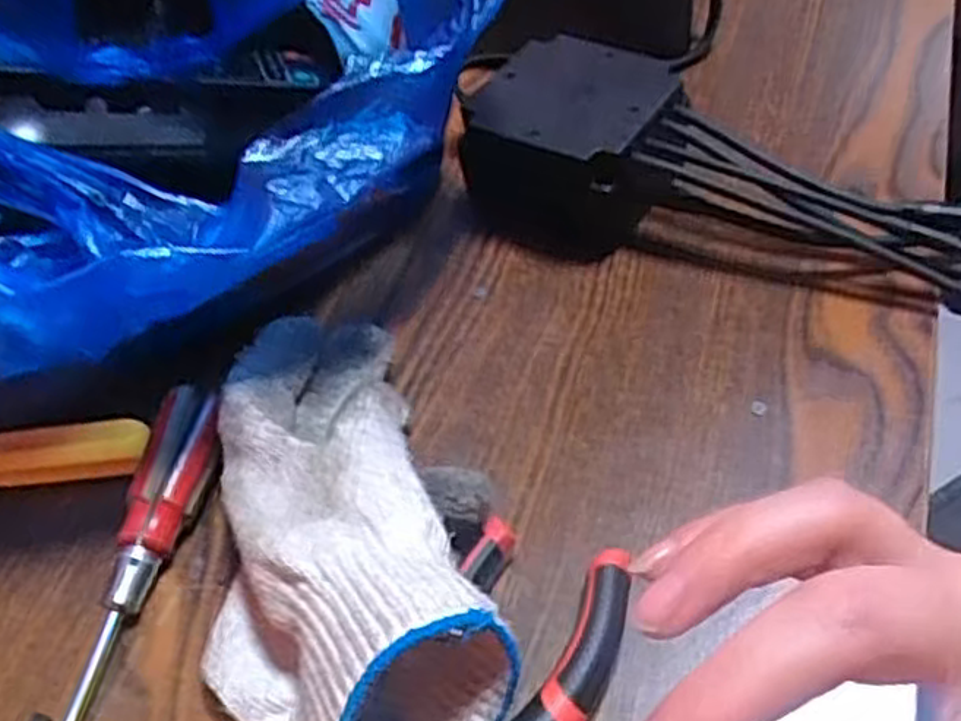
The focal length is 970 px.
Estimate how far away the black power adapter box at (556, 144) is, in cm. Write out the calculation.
Edges: (458, 141), (649, 196)
True size ~ 8.8 cm
Size in pixels = sqrt((649 - 458)**2 + (196 - 141)**2) = 199 px
Depth = focal length * true size / size in pixels = 970 * 8.8 / 199 = 42.9 cm
